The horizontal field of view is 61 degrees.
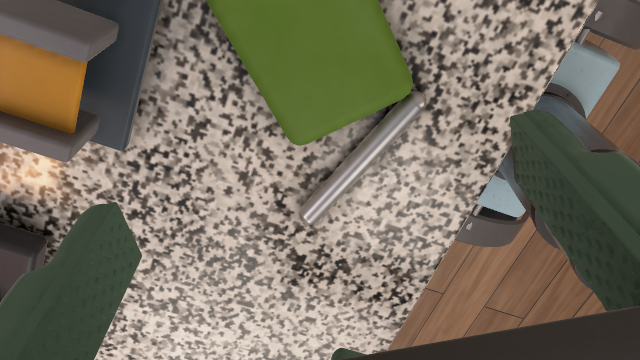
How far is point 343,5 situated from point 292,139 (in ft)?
0.33

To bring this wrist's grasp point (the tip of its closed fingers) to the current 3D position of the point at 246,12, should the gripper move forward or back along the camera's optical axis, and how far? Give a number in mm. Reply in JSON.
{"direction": "forward", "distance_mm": 191}

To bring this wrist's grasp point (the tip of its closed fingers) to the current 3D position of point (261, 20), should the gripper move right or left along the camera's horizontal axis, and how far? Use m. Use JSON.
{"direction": "left", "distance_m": 0.036}

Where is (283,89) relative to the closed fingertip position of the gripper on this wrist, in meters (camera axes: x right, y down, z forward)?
(-0.023, -0.065, 0.215)

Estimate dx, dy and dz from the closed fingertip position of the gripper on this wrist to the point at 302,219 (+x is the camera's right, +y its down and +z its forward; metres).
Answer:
(-0.012, 0.029, 0.278)

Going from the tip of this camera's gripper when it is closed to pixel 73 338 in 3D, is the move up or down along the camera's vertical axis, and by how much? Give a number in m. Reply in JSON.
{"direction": "down", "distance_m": 0.033}

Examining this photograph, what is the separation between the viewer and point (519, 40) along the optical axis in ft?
1.24

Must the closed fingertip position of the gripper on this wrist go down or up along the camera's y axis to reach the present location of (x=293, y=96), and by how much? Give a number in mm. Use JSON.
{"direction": "up", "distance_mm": 60}

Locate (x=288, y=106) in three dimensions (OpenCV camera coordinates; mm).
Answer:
(-22, -51, 373)

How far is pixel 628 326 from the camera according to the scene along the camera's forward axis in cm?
6.0

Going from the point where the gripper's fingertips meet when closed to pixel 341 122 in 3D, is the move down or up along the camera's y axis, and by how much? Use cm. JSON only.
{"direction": "up", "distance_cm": 4.3}

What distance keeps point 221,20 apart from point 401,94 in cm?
13.0

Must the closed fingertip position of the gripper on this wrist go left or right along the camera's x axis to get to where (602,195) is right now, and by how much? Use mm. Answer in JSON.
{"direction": "right", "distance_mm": 55}

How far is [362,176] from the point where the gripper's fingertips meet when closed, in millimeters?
279

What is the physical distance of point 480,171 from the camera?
0.43m

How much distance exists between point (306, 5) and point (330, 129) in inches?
3.43

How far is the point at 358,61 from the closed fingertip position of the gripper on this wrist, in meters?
0.22

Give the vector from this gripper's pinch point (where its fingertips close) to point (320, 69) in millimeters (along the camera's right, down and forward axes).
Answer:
(2, -77, 209)

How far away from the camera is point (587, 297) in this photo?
164.8cm

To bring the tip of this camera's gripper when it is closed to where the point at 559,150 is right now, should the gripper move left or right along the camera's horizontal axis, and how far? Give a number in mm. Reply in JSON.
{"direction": "right", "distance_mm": 55}
